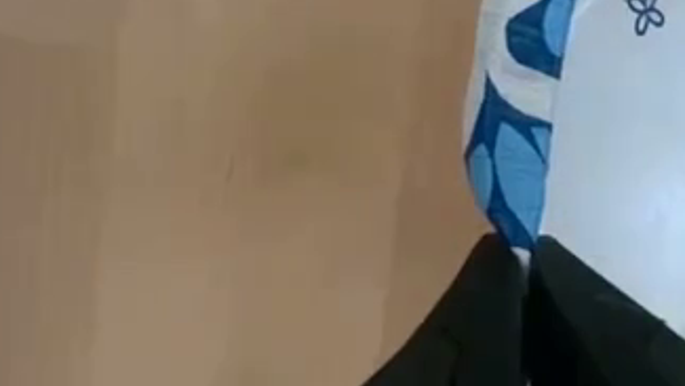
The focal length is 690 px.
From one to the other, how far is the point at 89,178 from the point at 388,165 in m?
0.10

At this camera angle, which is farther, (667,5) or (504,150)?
(667,5)

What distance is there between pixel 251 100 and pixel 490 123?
0.14m

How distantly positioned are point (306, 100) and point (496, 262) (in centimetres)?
14.7

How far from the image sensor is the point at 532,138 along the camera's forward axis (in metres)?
0.10

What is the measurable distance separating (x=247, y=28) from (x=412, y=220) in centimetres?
8.6

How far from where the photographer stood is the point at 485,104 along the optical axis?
10.3 centimetres

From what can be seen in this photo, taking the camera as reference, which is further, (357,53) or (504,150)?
(357,53)

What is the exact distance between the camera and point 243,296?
0.780 feet

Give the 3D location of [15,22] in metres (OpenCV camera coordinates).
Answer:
(-0.095, -0.051, 0.214)

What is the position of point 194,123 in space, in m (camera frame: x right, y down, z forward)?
(-0.046, -0.023, 0.226)

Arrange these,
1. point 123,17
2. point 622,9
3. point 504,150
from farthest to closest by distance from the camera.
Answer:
point 123,17 > point 622,9 > point 504,150

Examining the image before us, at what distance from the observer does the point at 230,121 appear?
22.8 centimetres

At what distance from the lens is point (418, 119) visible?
237 mm

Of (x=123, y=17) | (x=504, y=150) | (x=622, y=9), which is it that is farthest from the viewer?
(x=123, y=17)

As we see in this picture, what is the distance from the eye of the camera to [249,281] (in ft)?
0.78

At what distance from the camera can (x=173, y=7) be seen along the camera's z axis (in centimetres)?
21.9

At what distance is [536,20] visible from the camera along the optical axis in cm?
10.3

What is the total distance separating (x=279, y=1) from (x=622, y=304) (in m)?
0.17

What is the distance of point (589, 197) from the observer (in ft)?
0.48

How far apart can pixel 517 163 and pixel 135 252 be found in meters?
0.16

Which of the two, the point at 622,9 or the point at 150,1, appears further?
the point at 150,1

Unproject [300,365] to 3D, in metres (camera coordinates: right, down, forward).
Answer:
(-0.014, 0.060, 0.245)
